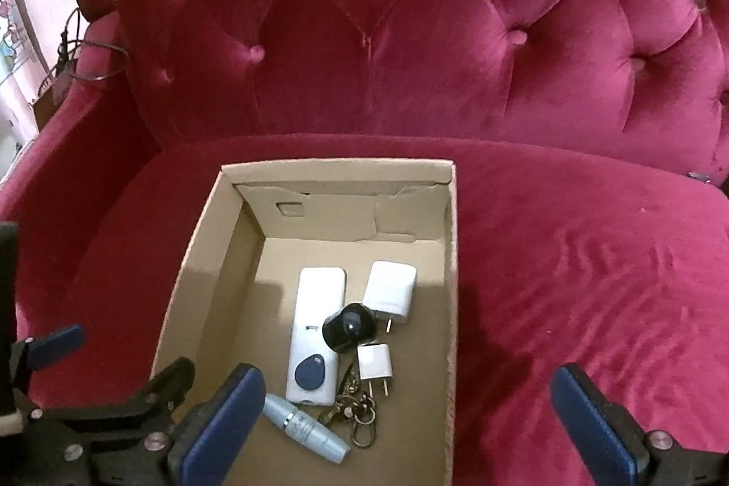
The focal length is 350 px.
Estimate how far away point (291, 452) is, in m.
0.267
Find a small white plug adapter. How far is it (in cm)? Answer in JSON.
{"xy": [374, 363], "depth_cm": 28.2}
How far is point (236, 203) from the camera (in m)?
0.303
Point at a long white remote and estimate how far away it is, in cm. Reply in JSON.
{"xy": [317, 320], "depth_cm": 31.0}
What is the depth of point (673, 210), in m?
0.381
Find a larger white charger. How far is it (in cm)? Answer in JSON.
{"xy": [391, 290], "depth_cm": 31.2}
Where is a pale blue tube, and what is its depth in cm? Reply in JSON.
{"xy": [306, 427], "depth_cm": 25.7}
